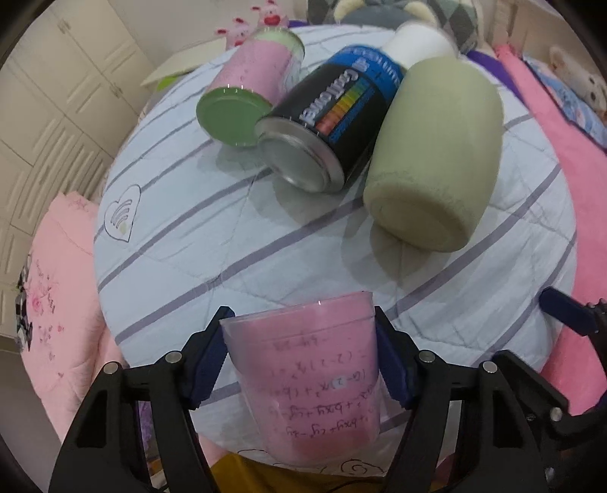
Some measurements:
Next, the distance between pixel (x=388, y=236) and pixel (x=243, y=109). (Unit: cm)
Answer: 12.7 cm
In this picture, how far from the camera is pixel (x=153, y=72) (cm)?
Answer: 101.4 cm
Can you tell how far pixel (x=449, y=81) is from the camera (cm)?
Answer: 8.0 cm
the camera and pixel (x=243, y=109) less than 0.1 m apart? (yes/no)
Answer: no
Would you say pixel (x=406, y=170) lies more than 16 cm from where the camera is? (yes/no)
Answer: no
